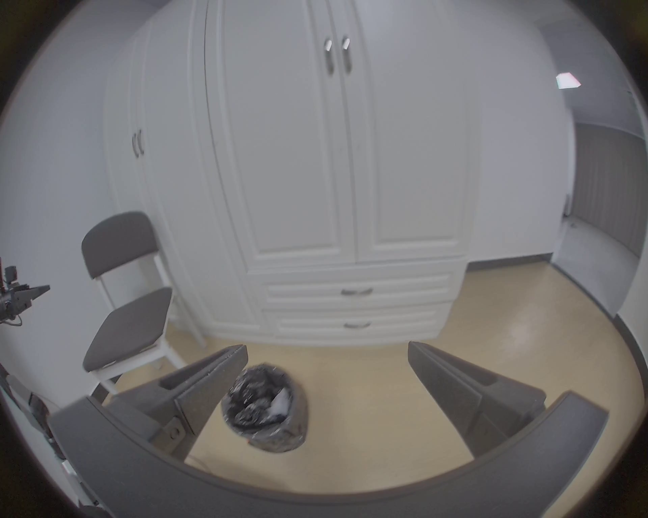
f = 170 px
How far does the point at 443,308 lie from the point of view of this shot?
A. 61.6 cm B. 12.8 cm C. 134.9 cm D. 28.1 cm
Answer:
A
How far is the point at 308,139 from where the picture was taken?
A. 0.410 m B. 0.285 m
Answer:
A
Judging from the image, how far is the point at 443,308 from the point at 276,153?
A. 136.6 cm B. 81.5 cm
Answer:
B
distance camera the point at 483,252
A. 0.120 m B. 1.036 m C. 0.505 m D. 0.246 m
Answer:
B
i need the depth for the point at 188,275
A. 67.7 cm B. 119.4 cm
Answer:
A
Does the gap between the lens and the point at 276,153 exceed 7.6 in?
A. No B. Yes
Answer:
B
